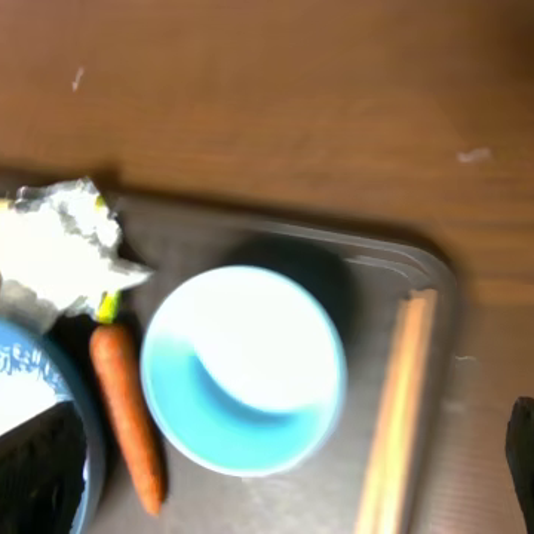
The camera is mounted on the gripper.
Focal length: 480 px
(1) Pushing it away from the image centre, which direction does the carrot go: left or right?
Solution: left
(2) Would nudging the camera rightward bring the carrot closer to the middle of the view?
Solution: no
